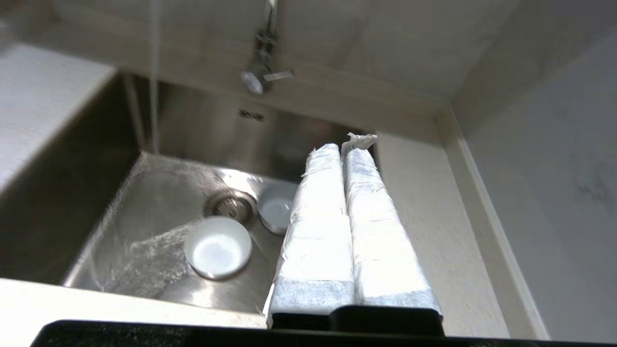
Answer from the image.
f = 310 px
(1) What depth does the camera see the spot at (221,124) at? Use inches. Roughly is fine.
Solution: Looks like 26 inches.
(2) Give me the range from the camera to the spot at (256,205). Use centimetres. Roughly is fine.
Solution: It's 72 centimetres away.
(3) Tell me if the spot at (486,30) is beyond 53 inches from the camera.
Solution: No
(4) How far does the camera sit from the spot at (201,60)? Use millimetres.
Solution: Approximately 617 millimetres.
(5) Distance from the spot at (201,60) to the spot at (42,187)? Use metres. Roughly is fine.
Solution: The distance is about 0.35 metres.
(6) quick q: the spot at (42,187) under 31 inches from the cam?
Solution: Yes
